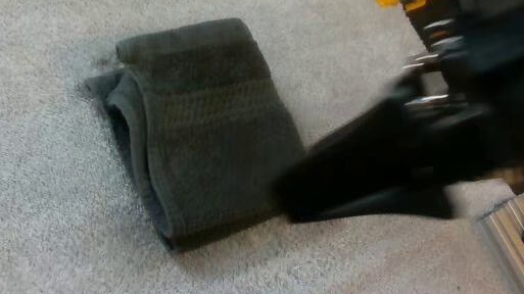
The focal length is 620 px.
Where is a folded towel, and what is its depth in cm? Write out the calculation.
Position in the image: (201, 142)
Opposite edges: (156, 33), (249, 225)
Size in the image = √((249 - 156)² + (225 - 33)²) = 213 px
Actual size ≈ 13.3 cm
Depth = focal length × actual size / size in the image = 620 × 13.3 / 213 = 38.7 cm
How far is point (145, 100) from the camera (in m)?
0.363
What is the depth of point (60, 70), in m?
0.355
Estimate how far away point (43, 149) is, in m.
0.333
